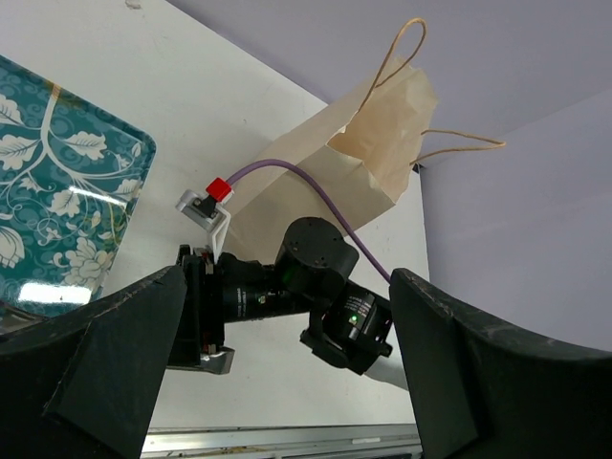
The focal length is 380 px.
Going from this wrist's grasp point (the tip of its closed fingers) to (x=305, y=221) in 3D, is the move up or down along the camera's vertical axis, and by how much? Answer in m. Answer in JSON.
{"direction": "up", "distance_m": 0.028}

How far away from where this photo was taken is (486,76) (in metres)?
0.815

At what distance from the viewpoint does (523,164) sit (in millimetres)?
926

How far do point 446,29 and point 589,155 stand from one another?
0.432m

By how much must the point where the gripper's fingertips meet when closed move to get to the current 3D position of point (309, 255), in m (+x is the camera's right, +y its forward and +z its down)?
(0.015, 0.179, 0.003)

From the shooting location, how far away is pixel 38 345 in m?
0.072

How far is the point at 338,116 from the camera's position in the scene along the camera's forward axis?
0.456m

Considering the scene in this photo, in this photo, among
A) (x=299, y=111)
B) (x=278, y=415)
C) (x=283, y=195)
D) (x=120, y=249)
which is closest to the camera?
(x=283, y=195)

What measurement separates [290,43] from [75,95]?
43.7 centimetres

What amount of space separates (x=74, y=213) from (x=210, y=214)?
247 mm

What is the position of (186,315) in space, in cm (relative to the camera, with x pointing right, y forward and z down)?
(-10.3, 34.4, 7.5)

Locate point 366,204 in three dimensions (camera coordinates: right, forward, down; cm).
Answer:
(7.8, 43.3, -3.3)

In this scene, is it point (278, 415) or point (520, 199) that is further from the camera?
point (520, 199)

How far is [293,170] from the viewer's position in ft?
1.411

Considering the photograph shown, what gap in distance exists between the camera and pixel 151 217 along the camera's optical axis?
553 mm

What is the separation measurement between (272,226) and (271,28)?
470 millimetres

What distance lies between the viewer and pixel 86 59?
554 mm

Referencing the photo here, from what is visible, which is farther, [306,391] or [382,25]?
[382,25]

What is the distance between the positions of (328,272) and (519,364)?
0.881 ft

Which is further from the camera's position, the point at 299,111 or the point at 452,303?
the point at 299,111

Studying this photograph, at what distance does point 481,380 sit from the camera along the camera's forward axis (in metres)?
0.074

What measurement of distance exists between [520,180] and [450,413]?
39.07 inches

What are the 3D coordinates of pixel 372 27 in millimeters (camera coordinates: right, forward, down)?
(144, 726, -401)

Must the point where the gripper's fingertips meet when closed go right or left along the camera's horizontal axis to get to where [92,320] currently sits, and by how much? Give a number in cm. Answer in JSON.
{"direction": "left", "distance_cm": 4.4}

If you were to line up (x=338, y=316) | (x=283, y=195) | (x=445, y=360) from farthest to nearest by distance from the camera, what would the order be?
1. (x=283, y=195)
2. (x=338, y=316)
3. (x=445, y=360)

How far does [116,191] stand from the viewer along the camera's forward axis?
0.527 metres

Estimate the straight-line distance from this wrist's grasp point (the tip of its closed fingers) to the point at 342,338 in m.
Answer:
0.238
